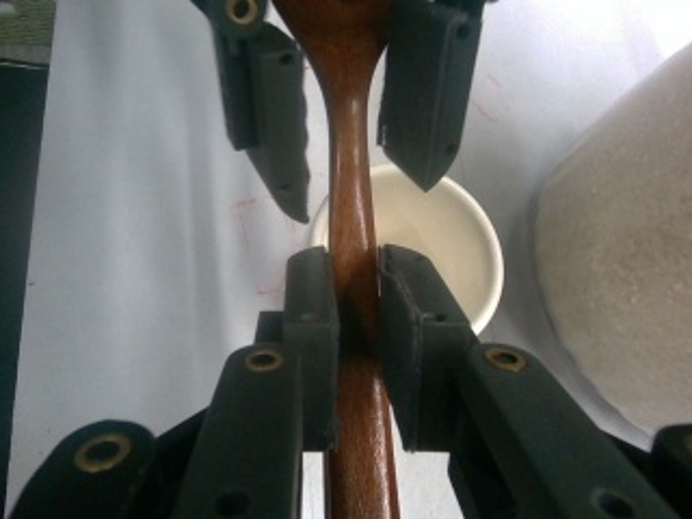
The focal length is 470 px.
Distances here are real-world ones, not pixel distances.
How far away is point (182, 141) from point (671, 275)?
0.647ft

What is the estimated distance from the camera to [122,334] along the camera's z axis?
7.14 inches

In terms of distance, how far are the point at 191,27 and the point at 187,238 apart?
0.115m

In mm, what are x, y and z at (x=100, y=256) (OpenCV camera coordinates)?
(-102, -1, 188)

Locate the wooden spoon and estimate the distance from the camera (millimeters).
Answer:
[353, 163], 95 millimeters

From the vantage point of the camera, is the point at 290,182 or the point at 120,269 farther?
the point at 120,269

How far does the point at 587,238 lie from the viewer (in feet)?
0.620

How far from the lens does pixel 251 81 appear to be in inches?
3.65

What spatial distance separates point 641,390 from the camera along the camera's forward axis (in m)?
0.184

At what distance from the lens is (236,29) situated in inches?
3.31

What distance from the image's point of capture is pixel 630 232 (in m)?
0.169

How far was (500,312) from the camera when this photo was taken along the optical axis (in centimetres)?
22.9

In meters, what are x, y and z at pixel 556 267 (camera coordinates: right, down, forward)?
(0.090, 0.003, 0.208)

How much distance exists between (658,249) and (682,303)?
1.8cm

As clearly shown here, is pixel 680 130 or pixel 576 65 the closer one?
pixel 680 130

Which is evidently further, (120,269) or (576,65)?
(576,65)

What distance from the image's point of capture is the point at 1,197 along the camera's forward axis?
259 mm

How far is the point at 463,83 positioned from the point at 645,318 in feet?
0.372
